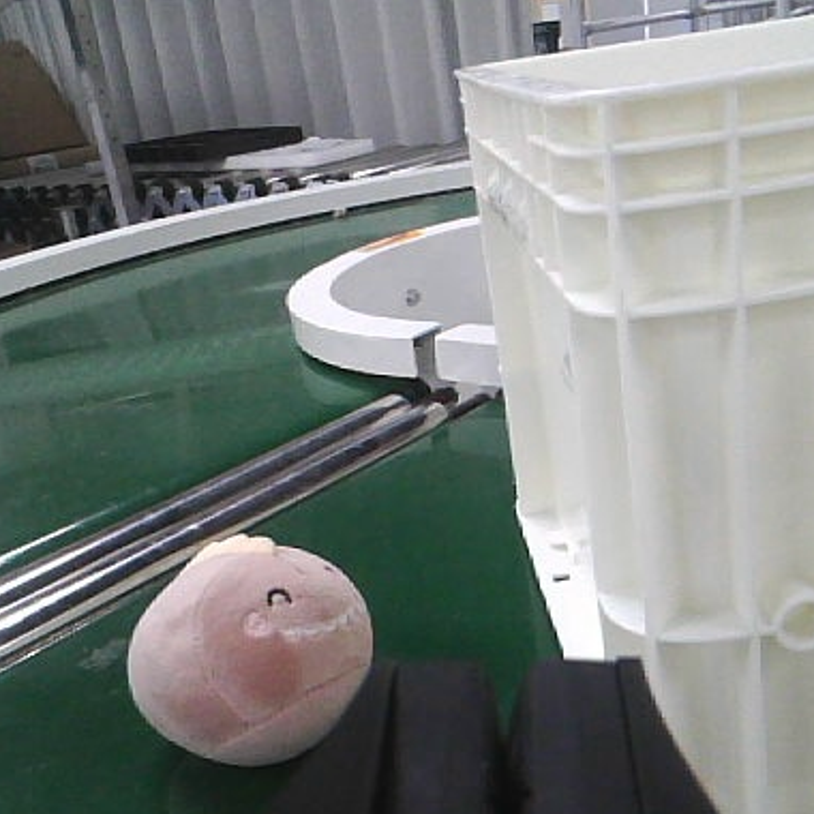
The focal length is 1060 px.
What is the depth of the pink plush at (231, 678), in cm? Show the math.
Real span ≈ 8.0 cm
Edge pixels: (180, 746), (322, 558)
Apparent span = √((322 - 180)² + (746 - 558)²) = 236 px
Distance = focal length · real span / apparent span = 1060 · 8.0 / 236 = 35.9 cm
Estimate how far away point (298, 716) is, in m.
0.364
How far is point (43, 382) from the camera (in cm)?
93.9
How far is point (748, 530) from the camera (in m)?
0.274
